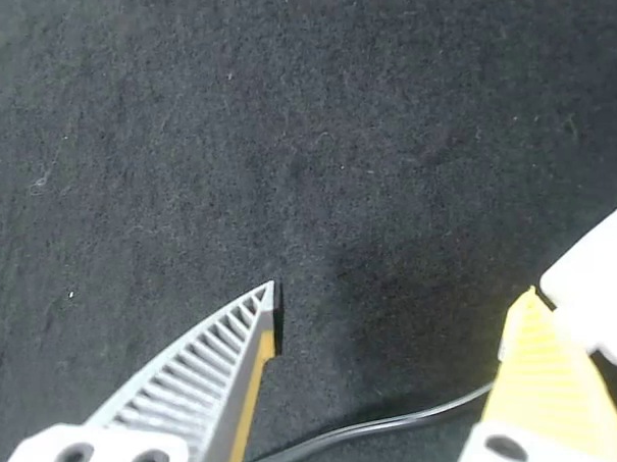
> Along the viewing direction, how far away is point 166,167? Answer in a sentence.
Looking through the camera, point 166,167 is about 17.4 centimeters away.
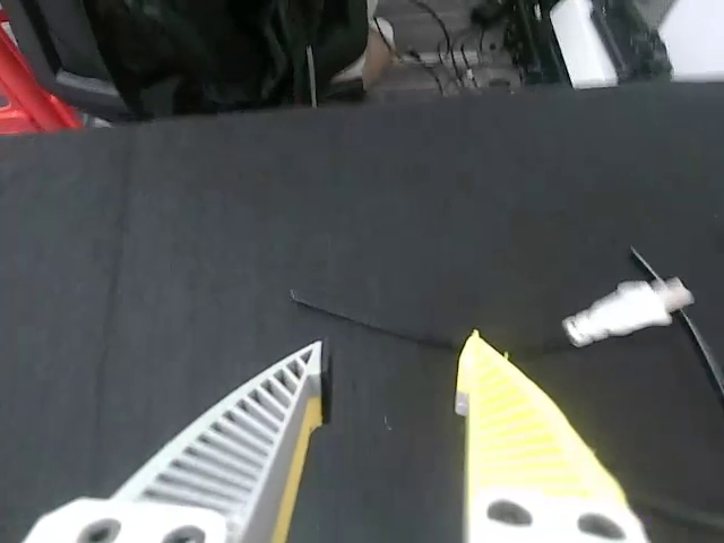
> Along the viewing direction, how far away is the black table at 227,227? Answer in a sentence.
Looking through the camera, the black table at 227,227 is about 25.1 centimeters away.
